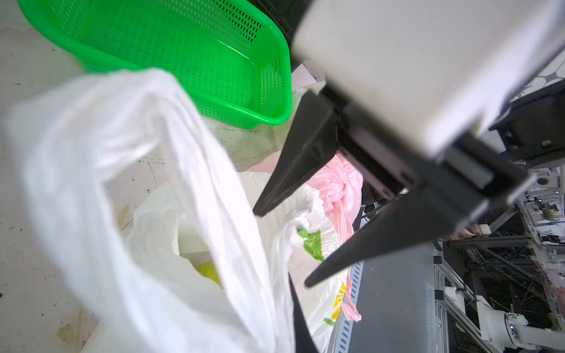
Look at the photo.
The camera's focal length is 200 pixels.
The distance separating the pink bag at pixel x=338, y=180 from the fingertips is 7.8 inches.
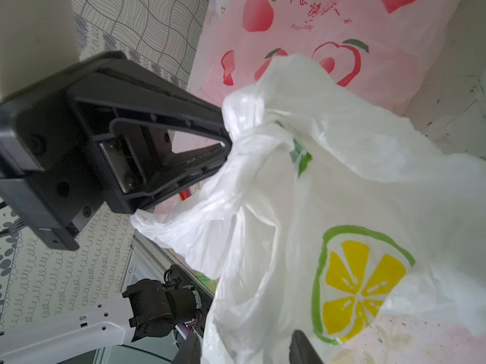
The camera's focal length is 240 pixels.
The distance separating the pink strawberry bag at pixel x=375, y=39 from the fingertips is 12.0 inches.
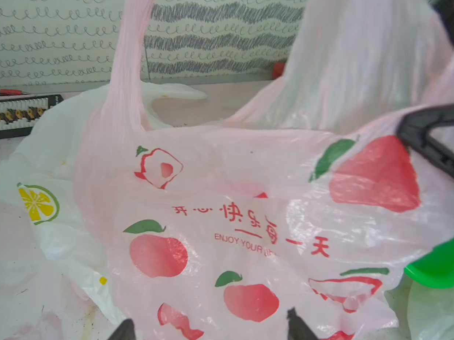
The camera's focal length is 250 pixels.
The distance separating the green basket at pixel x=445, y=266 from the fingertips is 17.2 inches.
